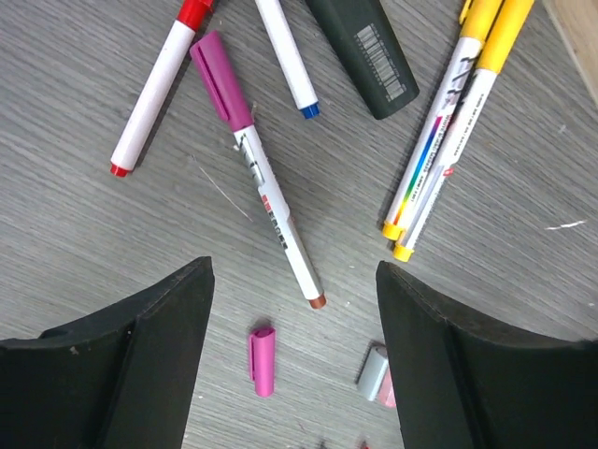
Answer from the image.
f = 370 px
Prompt: Operator check: the purple cap @ (208, 55) left or right of TCP? Answer in a sentence.
Response: Relative to my fingers, the purple cap @ (208, 55) is on my left.

Prompt: Operator check: the magenta pen cap @ (263, 339) left or right of TCP? Answer in a sentence.
Response: Relative to my fingers, the magenta pen cap @ (263, 339) is on my left.

Prompt: How far forward until the jaws are level with the white marker @ (293, 56)? Answer in a sentence.
Response: Depth-wise, along the approach, the white marker @ (293, 56) lies in front of the fingers by 7.4 centimetres.

Prompt: What advance is still needed to bring the fingertips level with the purple cap @ (208, 55)? Answer in a sentence.
Response: Along the tool axis, the purple cap @ (208, 55) sits beyond the tool tip by 6.8 centimetres.

Prompt: Along the viewing direction, how far away is the magenta pen cap @ (263, 339)? Answer in a sentence.
Response: The distance between the camera and the magenta pen cap @ (263, 339) comes out to 19.4 centimetres.

